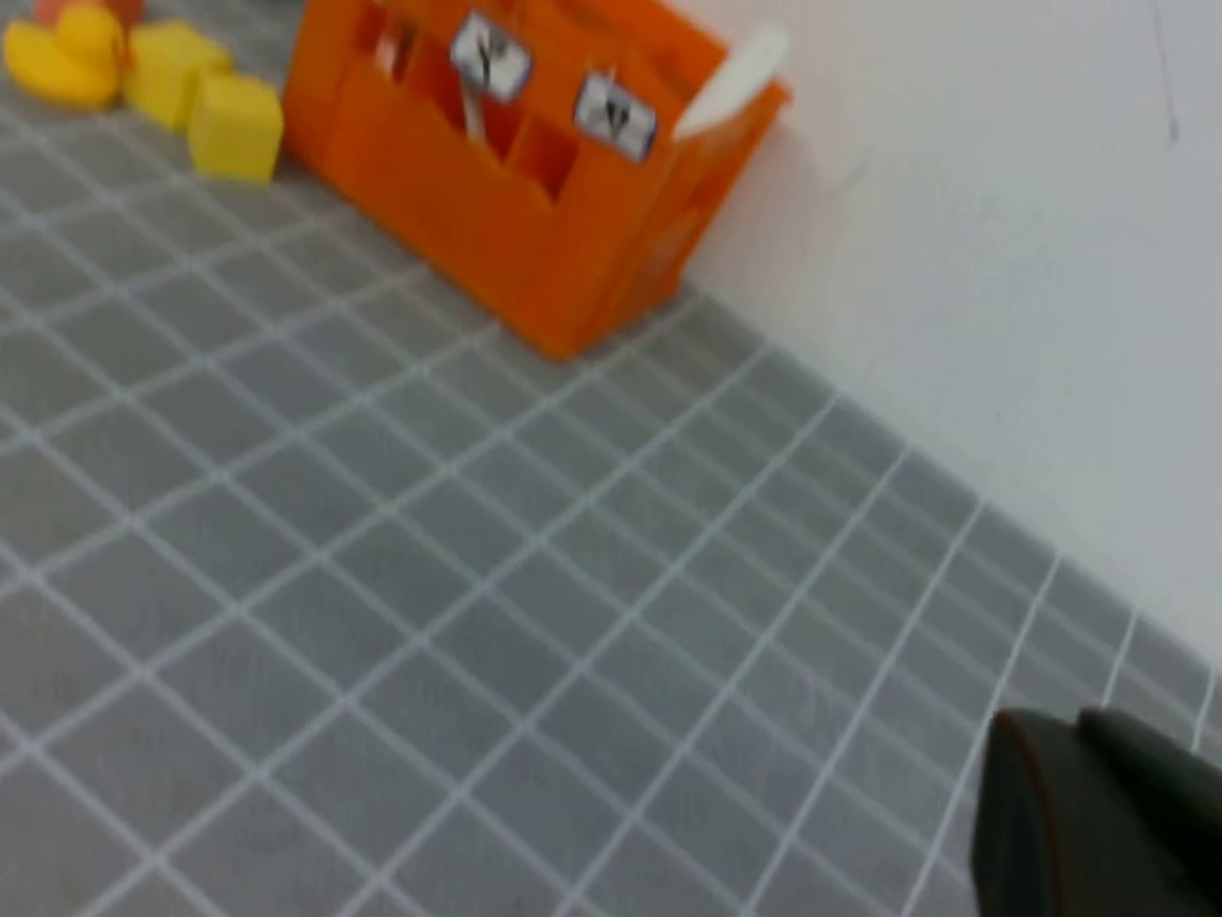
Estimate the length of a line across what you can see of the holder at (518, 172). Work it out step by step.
Physical size ≈ 20.4 cm
Edge pixels: (325, 179), (736, 179)
Size in the image = 736 - 325 = 411 px
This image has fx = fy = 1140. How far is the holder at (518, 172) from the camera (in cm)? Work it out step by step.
Distance = focal length × physical size / size in the image = 1140 × 20.4 / 411 = 56.6 cm
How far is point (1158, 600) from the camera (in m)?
0.603
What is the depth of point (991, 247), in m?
0.572
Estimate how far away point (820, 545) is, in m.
0.541
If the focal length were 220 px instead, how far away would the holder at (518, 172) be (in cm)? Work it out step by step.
Distance = focal length × physical size / size in the image = 220 × 20.4 / 411 = 10.9 cm
